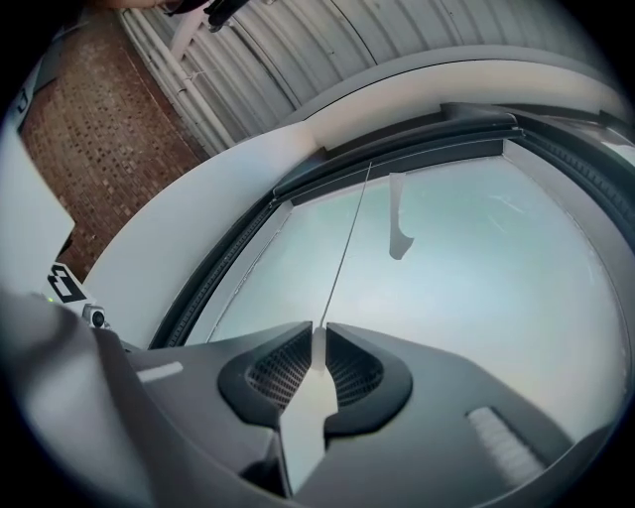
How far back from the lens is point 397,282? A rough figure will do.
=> 18cm
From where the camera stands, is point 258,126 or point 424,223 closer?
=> Point 424,223
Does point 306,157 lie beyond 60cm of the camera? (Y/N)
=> Y
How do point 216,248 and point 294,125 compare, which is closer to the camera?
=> Point 216,248
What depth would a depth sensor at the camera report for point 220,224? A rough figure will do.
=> 44cm
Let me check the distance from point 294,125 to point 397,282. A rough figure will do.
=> 107cm
